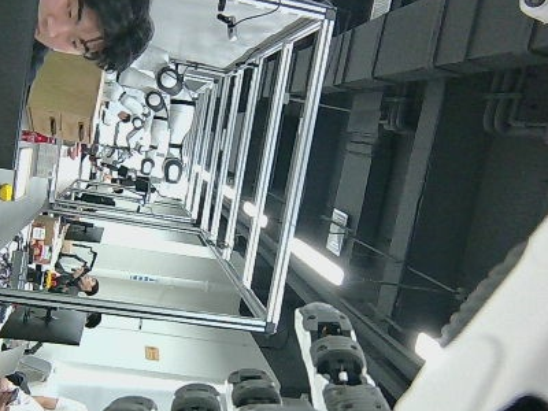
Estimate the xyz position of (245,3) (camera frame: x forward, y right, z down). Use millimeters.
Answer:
(2240, -100, -692)

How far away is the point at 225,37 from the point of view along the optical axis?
9.909 feet

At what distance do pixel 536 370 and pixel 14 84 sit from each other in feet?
2.155

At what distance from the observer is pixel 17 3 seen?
63.8cm

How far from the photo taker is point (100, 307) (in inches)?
90.48

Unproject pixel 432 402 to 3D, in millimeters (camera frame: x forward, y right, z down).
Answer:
(81, 20, 25)

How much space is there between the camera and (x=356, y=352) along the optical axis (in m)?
0.191

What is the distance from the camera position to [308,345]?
20.1 centimetres

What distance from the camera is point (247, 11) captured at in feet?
7.577

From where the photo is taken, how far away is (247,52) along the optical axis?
3409 millimetres

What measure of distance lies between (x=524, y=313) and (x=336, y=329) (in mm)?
132

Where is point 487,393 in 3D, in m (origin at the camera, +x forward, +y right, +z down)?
(0.077, 0.025, 0.022)

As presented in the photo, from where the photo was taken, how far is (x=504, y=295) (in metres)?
0.085

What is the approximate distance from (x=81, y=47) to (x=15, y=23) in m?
0.668

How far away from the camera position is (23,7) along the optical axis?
25.20 inches

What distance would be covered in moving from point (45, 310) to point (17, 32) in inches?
85.67
